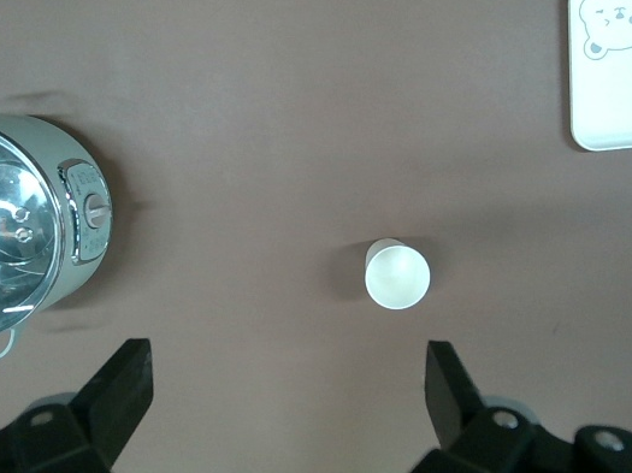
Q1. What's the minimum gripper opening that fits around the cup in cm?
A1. 7.5

